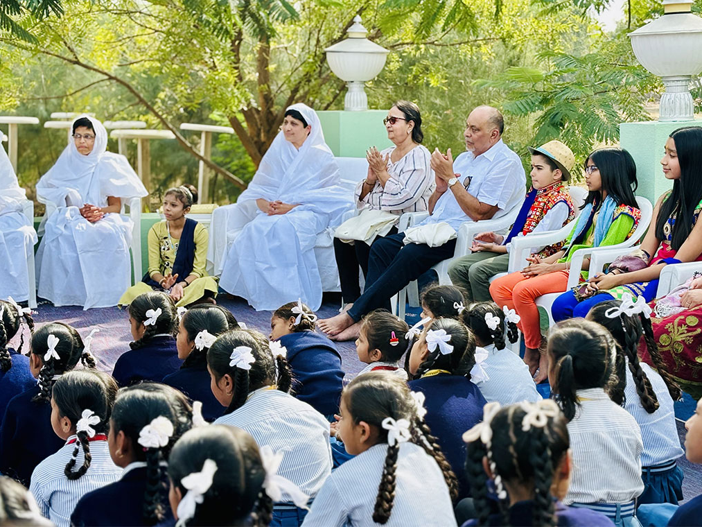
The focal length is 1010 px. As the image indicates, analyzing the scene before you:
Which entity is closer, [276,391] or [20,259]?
[276,391]

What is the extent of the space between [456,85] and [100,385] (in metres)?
7.57

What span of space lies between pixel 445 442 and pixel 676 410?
5.84 feet

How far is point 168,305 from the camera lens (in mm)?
4096

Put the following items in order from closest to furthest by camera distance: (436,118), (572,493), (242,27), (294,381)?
1. (572,493)
2. (294,381)
3. (242,27)
4. (436,118)

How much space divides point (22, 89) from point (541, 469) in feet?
30.4

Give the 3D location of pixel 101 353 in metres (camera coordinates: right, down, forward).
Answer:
(-1.40, 0.51, 5.67)

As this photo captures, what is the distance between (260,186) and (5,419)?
4004 mm

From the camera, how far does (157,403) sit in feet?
8.03

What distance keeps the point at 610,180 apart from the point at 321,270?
2.40 metres

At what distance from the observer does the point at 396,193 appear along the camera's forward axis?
622 centimetres

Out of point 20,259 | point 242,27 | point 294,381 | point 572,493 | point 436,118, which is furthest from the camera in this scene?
point 436,118

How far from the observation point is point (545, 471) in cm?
198

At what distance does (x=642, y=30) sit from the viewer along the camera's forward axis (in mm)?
5409

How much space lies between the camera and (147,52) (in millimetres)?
9504

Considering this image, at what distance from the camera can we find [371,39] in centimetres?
950

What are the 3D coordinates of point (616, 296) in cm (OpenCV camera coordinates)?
(118, 15, 452)

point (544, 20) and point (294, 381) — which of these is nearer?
point (294, 381)

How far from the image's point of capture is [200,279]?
21.3 ft

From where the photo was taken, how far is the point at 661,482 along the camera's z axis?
3279mm

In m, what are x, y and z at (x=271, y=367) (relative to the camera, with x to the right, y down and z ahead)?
(-0.24, 0.32, 3.10)

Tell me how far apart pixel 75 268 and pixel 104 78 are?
3.31 m

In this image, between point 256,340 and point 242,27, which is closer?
point 256,340
